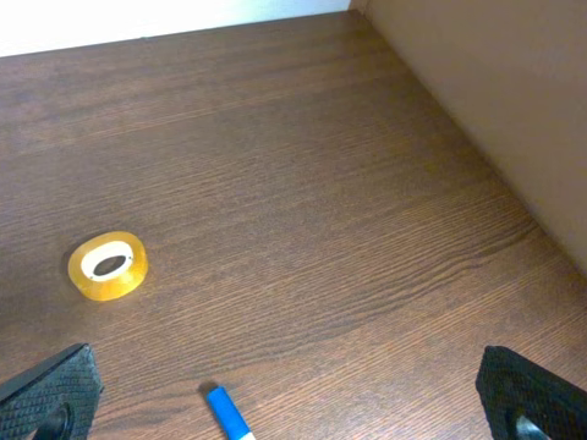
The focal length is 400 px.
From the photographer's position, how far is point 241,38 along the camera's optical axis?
0.523 m

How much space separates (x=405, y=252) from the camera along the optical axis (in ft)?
1.292

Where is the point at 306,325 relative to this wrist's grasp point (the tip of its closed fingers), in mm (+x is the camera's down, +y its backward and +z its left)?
(55, -242, -12)

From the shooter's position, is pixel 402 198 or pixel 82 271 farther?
pixel 402 198

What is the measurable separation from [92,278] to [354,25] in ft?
1.640

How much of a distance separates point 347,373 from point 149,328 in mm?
163

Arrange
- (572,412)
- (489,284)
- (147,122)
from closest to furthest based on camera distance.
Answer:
(572,412) → (489,284) → (147,122)

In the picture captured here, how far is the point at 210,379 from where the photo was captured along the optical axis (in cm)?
30.3

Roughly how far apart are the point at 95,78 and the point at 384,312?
0.397 metres

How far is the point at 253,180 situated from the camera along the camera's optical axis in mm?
406

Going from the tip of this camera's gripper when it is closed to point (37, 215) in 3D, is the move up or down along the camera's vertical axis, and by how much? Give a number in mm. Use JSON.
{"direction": "up", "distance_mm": 38}

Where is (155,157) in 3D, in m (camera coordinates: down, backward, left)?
(-0.064, -0.400, 0.139)

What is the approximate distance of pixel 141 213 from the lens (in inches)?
14.35

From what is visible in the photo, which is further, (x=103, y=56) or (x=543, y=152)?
(x=103, y=56)

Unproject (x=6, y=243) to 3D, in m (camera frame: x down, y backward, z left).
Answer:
(0.020, -0.328, 0.240)

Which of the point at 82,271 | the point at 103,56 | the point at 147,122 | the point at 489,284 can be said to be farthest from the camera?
the point at 103,56

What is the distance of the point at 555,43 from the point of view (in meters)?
0.383

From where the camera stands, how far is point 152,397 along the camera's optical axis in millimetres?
289

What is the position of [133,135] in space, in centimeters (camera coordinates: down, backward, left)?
(-8.8, -41.0, 16.6)

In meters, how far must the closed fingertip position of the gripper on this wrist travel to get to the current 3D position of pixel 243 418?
0.230

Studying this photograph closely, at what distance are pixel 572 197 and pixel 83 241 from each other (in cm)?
47.8

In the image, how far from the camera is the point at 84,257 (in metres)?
0.316

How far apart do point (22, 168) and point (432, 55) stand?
1.612 feet

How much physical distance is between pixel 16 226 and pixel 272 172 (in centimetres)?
23.6

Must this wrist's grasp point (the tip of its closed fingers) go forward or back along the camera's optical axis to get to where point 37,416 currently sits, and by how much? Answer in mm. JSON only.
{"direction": "back", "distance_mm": 23}

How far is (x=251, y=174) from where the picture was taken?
0.410m
